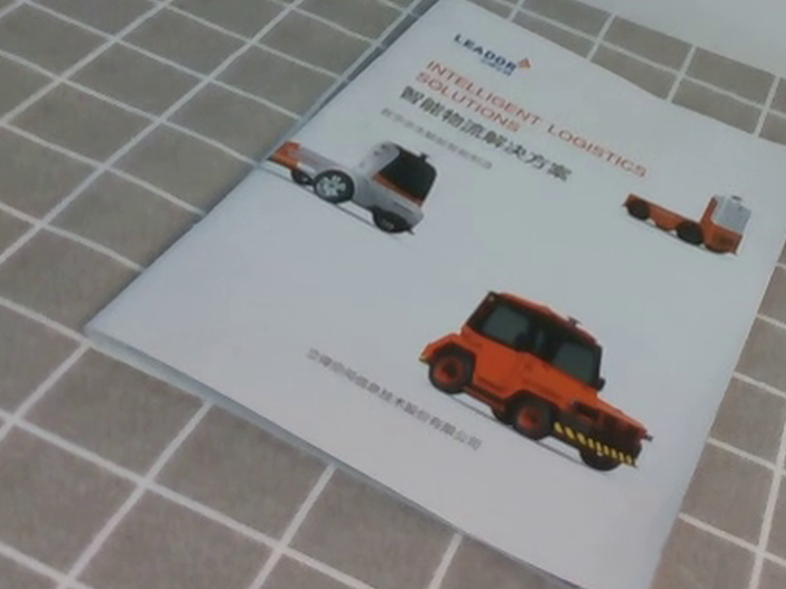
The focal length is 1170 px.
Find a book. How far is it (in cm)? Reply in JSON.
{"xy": [485, 284], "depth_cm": 48.3}
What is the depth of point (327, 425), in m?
0.41
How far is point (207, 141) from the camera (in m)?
0.51
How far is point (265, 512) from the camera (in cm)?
38.4
